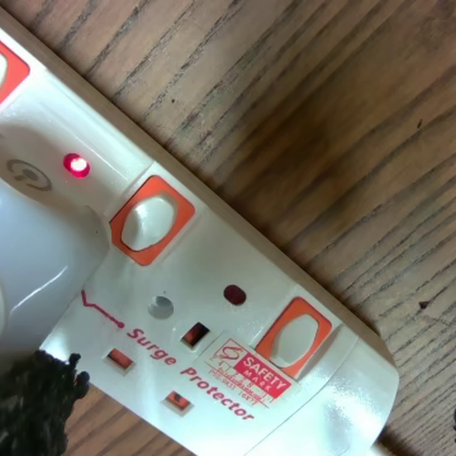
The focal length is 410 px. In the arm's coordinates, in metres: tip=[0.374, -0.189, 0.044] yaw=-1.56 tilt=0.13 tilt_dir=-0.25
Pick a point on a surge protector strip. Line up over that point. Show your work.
Surge protector strip: at (247, 274)
Where the gripper would land: (267, 319)
Error right in the picture ≈ -0.006 m
Error up in the picture ≈ 0.013 m
Picture right, in the arm's axes = (cos(yaw), sin(yaw)) = (cos(-1.56), sin(-1.56)) = (0.011, -1.000)
Picture up, in the arm's axes = (-sin(yaw), cos(yaw)) = (1.000, 0.011)
Move = error right * picture right + error up * picture up = -0.006 * (0.011, -1.000) + 0.013 * (1.000, 0.011) = (0.013, 0.006) m
New position = tip + move = (0.374, -0.189) + (0.013, 0.006) = (0.387, -0.183) m
Length of the move = sqrt(0.013^2 + 0.006^2) = 0.014 m
Lined up already (within 0.02 m)? 0.014 < 0.02, so yes
